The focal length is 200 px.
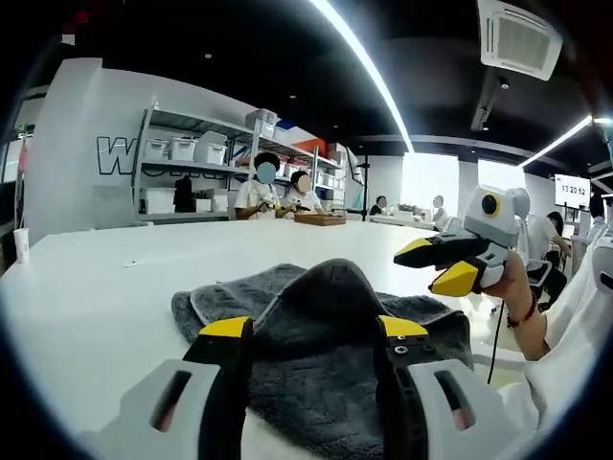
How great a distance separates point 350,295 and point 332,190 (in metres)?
4.58

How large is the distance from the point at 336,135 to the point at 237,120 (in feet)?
9.17

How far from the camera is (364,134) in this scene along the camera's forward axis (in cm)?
474.9

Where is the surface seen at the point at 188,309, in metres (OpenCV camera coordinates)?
(-0.149, 0.097, 0.202)

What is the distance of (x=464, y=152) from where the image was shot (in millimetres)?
3991

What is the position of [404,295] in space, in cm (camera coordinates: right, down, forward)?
(17.6, 12.1, 33.0)

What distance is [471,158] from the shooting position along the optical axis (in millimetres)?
3973

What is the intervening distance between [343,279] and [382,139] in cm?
565.9

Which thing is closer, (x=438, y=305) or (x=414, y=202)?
(x=438, y=305)

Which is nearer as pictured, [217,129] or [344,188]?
[217,129]

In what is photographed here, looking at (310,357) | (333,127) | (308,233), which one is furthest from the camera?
(333,127)

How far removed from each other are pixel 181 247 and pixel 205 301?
1.300ft

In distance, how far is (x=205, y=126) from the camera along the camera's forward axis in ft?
7.09

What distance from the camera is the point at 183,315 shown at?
0.19m

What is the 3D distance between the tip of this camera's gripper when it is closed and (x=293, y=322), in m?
0.07

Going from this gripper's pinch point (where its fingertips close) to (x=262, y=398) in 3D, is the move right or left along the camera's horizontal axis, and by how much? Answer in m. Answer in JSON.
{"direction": "left", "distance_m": 0.031}

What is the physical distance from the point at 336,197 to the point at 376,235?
157.38 inches

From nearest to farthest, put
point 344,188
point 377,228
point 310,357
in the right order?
1. point 310,357
2. point 377,228
3. point 344,188

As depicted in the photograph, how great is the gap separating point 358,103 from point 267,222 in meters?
3.22

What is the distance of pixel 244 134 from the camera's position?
2.58 meters

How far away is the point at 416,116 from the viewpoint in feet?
10.76

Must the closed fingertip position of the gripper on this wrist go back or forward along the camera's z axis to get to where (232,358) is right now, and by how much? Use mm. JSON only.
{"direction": "back", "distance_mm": 57}

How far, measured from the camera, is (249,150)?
10.216ft

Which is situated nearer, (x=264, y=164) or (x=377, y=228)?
(x=377, y=228)

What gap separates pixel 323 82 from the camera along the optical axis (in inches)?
101.45

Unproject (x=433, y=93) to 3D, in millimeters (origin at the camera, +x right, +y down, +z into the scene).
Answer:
(2067, -2275, 2308)

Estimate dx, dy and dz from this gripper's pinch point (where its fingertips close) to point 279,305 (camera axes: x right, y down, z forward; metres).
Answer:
(-0.028, 0.027, 0.071)
